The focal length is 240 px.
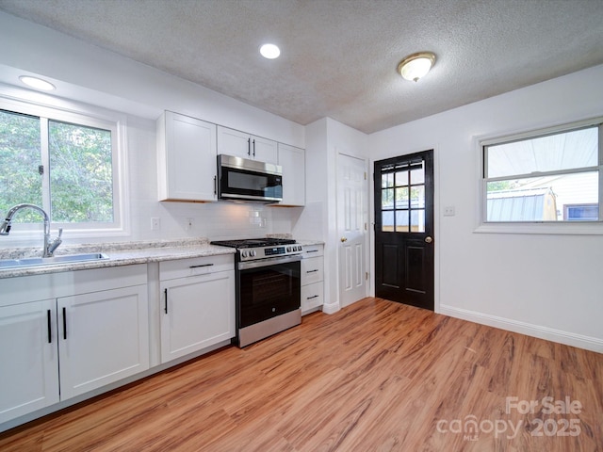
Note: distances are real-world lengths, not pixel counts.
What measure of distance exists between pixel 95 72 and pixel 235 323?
2342 millimetres

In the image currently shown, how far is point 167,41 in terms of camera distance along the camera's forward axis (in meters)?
1.82

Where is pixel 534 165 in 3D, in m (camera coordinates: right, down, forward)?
(2.39, -0.62, 2.48)

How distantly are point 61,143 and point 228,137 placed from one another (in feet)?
4.53

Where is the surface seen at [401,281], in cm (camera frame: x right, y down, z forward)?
(140, 77, 338)

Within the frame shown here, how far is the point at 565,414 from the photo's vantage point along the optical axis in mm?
1471

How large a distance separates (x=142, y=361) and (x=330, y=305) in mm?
2036

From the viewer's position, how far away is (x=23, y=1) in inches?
58.1

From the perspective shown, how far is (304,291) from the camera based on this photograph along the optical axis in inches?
115

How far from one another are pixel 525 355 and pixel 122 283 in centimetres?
330

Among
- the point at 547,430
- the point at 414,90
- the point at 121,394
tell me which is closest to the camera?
the point at 547,430

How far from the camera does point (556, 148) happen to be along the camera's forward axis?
2373 millimetres

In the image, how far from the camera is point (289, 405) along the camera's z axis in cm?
158

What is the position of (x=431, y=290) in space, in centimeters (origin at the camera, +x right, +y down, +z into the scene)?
(166, 83, 311)

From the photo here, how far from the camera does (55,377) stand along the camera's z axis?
1461 mm

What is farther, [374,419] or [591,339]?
[591,339]

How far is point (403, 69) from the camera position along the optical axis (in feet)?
6.82

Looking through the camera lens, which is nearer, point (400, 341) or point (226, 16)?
point (226, 16)

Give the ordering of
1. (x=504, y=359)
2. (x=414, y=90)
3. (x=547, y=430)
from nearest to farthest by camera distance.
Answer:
1. (x=547, y=430)
2. (x=504, y=359)
3. (x=414, y=90)

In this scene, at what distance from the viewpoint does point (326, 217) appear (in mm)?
3102

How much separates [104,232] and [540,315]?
166 inches

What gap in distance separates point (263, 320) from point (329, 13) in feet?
8.33

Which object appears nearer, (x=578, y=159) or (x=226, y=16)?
(x=226, y=16)
